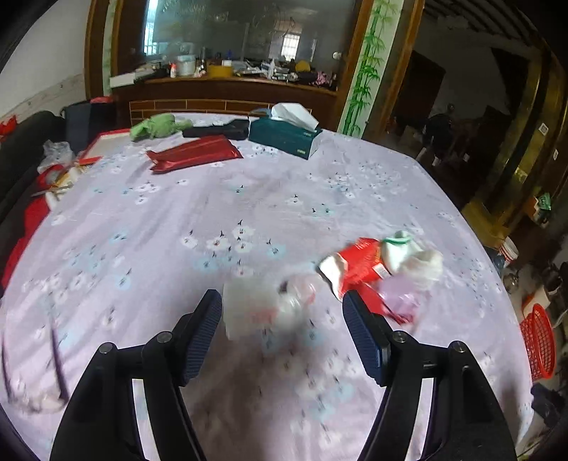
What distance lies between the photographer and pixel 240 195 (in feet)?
1.031

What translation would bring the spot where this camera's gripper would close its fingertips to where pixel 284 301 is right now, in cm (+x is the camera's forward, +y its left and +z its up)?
(8.1, -0.1, -3.1)

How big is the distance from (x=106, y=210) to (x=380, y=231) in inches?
16.55

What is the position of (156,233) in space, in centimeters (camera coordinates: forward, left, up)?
(23.7, 15.5, 0.2)

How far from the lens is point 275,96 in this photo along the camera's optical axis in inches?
32.74

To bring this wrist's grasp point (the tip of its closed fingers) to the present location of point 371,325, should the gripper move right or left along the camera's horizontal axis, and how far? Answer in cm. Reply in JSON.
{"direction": "right", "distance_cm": 3.8}

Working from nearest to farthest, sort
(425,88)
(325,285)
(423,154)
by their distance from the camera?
(325,285), (423,154), (425,88)

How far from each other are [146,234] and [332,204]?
27.4 centimetres

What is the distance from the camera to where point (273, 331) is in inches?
7.37

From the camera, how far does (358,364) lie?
17.4 centimetres

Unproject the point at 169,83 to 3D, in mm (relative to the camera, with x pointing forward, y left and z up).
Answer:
(738, 535, 719)

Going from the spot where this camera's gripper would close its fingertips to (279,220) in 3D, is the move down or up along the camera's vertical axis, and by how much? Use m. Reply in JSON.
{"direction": "up", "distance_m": 0.056}

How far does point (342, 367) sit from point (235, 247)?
0.565ft

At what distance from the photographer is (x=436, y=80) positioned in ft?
9.476

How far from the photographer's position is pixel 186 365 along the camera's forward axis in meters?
0.062

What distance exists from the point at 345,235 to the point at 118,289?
0.291 metres

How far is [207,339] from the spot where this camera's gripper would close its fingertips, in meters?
0.057

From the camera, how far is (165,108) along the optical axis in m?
0.830

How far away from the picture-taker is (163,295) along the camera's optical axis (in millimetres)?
187

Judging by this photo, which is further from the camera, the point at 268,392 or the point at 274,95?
the point at 274,95

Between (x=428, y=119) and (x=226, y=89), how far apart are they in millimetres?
3078

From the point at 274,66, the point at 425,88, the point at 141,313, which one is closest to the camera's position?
the point at 141,313

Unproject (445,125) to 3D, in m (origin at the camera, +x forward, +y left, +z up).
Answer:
(2.048, -2.190, 1.497)

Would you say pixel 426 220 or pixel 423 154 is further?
pixel 423 154

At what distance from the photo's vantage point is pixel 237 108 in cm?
86.1

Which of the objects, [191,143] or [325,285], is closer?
[325,285]
